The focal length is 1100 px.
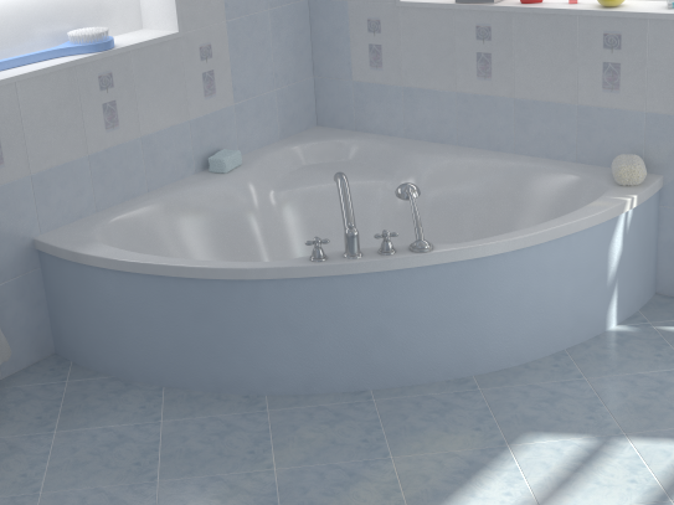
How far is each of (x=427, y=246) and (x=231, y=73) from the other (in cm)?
136

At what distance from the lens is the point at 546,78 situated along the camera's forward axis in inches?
160

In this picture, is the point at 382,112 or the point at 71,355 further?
the point at 382,112

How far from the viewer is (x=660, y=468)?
3.04 meters

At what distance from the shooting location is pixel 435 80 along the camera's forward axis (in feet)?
14.3

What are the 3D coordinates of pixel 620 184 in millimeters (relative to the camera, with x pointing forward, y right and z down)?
(3830, 959, -233)

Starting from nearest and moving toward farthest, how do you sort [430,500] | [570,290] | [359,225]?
[430,500] → [570,290] → [359,225]

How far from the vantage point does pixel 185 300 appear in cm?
346

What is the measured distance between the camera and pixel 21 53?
12.3 feet

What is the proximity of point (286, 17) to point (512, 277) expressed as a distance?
165 centimetres

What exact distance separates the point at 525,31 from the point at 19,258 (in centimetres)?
198

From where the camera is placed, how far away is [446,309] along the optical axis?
3465 millimetres

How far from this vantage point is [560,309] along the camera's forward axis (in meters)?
3.65

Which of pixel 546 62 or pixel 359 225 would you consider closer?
pixel 546 62

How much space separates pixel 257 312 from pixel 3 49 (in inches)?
50.9

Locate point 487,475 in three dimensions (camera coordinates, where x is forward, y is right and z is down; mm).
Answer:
(3047, 406, 607)

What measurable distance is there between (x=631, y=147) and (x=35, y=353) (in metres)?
2.22

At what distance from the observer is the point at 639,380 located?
11.5 ft

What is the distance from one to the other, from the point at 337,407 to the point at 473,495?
611mm

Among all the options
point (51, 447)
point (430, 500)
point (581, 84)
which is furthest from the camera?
point (581, 84)

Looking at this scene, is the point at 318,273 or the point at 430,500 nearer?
the point at 430,500

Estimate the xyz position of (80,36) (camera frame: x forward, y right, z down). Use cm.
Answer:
(379, -90, -76)

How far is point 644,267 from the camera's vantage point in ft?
12.9
